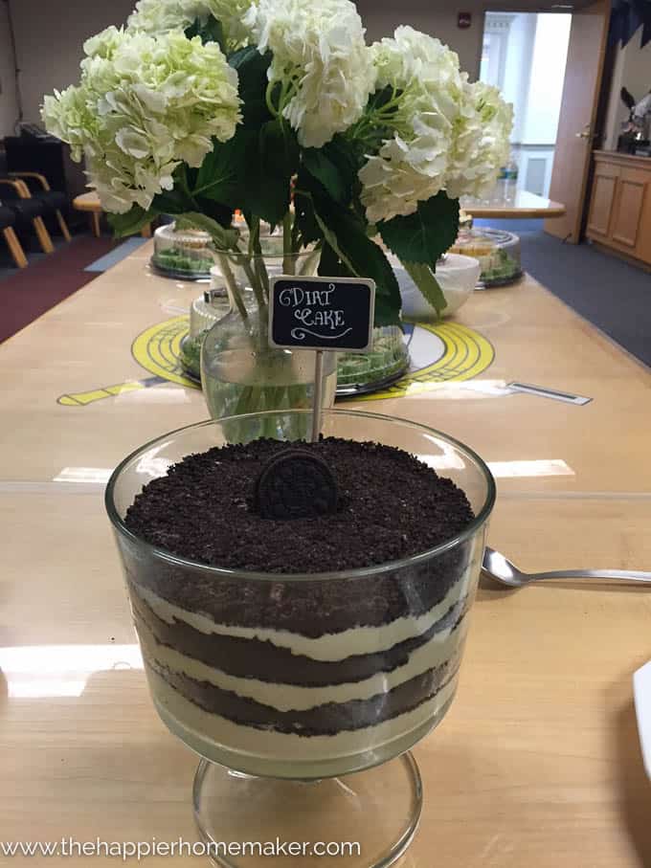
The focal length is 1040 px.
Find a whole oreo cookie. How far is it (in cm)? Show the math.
Position in the image: (296, 487)
Endpoints: (255, 492), (336, 481)
Size in pixels = √((336 − 255)² + (492 − 481)²) = 82 px
True size ≈ 4.9 cm
Distance from the camera = focal length × true size / size in pixels = 1040 × 4.9 / 82 = 62.1 cm
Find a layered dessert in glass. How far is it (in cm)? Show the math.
Position in the image: (303, 591)
Endpoints: (139, 629), (481, 548)
Size in pixels = √((481 − 139)² + (629 − 548)²) = 351 px
True size ≈ 20.1 cm
Distance from the camera = focal length × true size / size in pixels = 1040 × 20.1 / 351 = 59.6 cm
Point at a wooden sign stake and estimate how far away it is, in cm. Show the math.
Position in the image: (317, 394)
Endpoints: (315, 442), (320, 349)
Size in pixels = √((320 − 315)² + (442 − 349)²) = 93 px
True size ≈ 6.3 cm
Distance from the camera = focal length × true size / size in pixels = 1040 × 6.3 / 93 = 70.5 cm
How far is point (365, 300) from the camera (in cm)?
71.2
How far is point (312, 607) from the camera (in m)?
0.555
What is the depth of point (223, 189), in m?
0.817
